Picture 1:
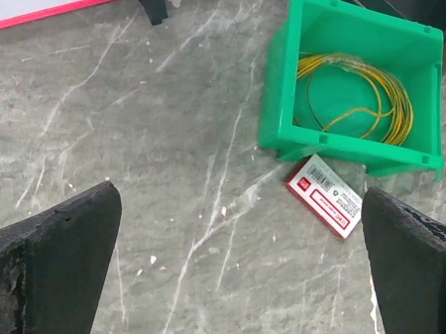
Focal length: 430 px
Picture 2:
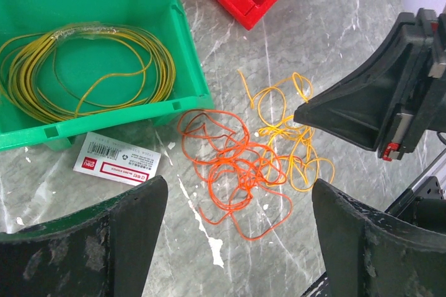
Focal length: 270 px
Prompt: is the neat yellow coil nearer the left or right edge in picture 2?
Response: left

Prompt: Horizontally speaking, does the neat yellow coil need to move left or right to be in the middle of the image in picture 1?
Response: left

